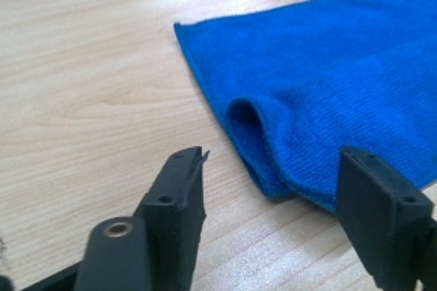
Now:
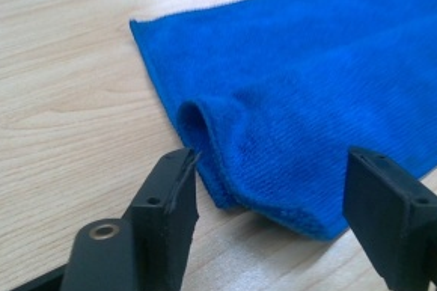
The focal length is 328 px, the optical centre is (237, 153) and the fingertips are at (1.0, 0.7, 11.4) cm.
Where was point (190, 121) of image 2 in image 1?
[239, 117]
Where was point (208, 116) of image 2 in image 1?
[261, 113]
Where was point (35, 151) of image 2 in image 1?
[92, 139]
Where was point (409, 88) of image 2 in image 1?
[433, 93]
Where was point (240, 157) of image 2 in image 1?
[287, 151]
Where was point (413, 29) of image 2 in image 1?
[434, 42]
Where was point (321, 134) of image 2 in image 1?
[358, 132]
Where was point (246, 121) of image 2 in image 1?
[289, 119]
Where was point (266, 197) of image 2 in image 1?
[312, 186]
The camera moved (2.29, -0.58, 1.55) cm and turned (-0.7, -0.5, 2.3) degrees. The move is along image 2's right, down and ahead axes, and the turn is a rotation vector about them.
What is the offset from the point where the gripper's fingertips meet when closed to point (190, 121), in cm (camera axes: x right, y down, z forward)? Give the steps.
Match in image 1: (239, 117)
Lens distortion: small
Without the rotation = (239, 117) rotated by (0.7, 0.5, -2.3) degrees = (240, 113)
Shift in x = 240 - 190 = 50 px
Pixels from centre = 240 - 237 = 3 px
Depth = (focal length × move right - pixels from centre × move ahead) / shift = (328 × 2.29 - 3 × 1.55) / 50 = (751.12 - 4.65) / 50 = 746.47 / 50 = 14.9 cm
Right of the camera = (x - centre x) × depth / focal length = (190 - 237) × 14.9 / 328 = -2.1 cm
Down from the camera = (y - centre y) × depth / focal length = (121 - 153) × 14.9 / 328 = -1.5 cm
From the fingertips = (right, down, depth) - fingertips = (-2.1, -1.5, 14.9) - (1.0, 0.7, 11.4) = (-3.1, -2.2, 3.5) cm
Is that point where the fingertips would close? no
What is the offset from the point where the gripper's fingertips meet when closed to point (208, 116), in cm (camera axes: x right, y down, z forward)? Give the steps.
Match in image 1: (261, 113)
Lens distortion: small
Without the rotation = (261, 113) rotated by (0.7, 0.5, -2.3) degrees = (262, 108)
Shift in x = 262 - 208 = 54 px
Pixels from centre = 262 - 237 = 25 px
Depth = (focal length × move right - pixels from centre × move ahead) / shift = (328 × 2.29 - 25 × 1.55) / 54 = (751.12 - 38.75) / 54 = 712.37 / 54 = 13.2 cm
Right of the camera = (x - centre x) × depth / focal length = (208 - 237) × 13.2 / 328 = -1.2 cm
Down from the camera = (y - centre y) × depth / focal length = (116 - 153) × 13.2 / 328 = -1.5 cm
From the fingertips = (right, down, depth) - fingertips = (-1.2, -1.5, 13.2) - (1.0, 0.7, 11.4) = (-2.2, -2.2, 1.8) cm
Is that point where the fingertips would close? no
